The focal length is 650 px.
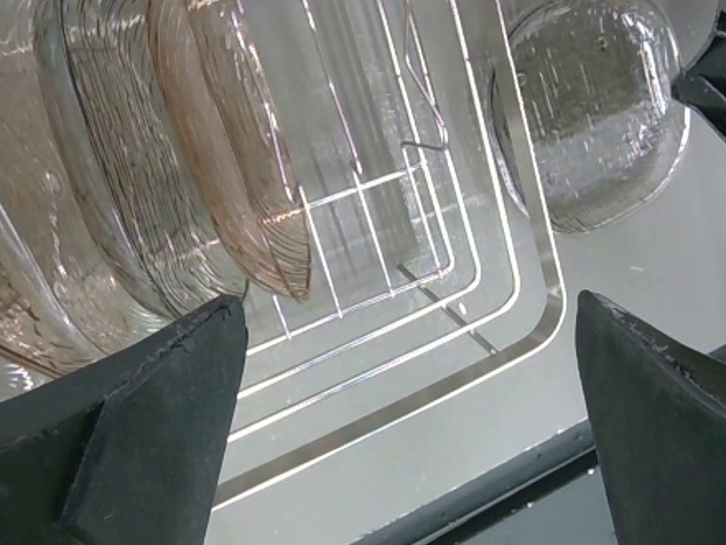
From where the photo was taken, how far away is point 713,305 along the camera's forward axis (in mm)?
473

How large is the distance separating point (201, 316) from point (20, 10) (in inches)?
5.13

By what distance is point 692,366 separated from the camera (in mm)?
96

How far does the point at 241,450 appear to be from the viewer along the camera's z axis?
1.249 feet

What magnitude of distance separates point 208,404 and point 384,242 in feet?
0.84

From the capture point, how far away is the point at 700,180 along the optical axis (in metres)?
0.44

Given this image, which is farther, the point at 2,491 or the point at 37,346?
the point at 37,346

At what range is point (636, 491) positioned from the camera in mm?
108

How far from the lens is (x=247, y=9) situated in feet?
1.06

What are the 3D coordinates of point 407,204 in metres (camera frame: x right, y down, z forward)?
(0.026, -0.040, 0.376)

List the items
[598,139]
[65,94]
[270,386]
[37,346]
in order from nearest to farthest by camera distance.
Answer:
[65,94], [37,346], [270,386], [598,139]

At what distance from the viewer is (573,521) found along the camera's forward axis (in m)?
0.47

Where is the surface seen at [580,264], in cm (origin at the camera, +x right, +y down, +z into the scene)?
(14.6, -0.6, 42.5)

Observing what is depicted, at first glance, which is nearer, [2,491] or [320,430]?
[2,491]

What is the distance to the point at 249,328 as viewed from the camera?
0.36 metres

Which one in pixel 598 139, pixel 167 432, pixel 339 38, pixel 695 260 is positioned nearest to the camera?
pixel 167 432

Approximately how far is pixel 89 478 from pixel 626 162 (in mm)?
407

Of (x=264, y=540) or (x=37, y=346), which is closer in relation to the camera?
(x=37, y=346)

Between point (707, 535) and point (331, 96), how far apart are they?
0.989 ft

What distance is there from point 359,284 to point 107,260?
192mm

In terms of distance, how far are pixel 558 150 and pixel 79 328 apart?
0.993ft

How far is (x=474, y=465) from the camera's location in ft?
1.43

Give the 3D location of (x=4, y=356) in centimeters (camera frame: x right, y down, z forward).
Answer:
(-11.0, 2.5, 20.5)
